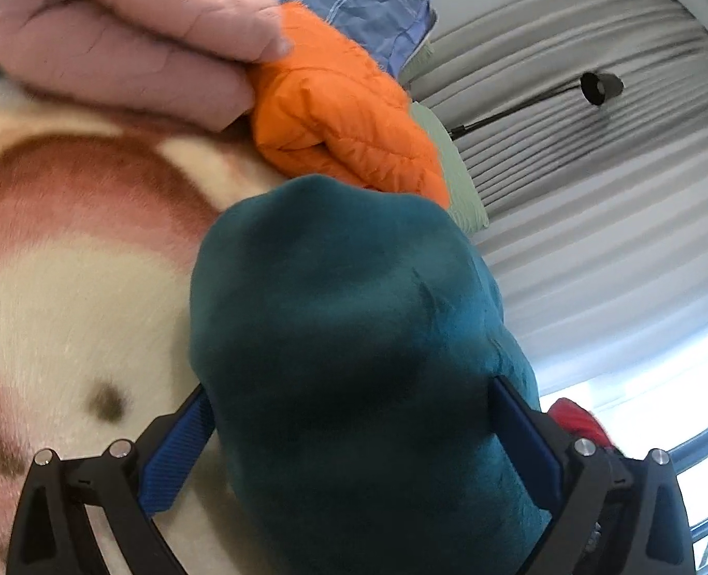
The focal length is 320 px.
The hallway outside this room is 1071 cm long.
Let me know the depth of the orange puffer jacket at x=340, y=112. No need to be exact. 20 centimeters
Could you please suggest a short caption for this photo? Robot gripper holding soft fabric above a patterned blanket
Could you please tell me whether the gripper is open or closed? The gripper's jaws are open, spread around the bulky item between them.
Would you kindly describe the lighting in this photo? Bright daylight from the lower right
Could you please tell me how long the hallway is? 1071 cm
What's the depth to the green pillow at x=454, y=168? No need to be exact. 100 centimeters
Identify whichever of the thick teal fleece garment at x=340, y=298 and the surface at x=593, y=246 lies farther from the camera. The surface at x=593, y=246
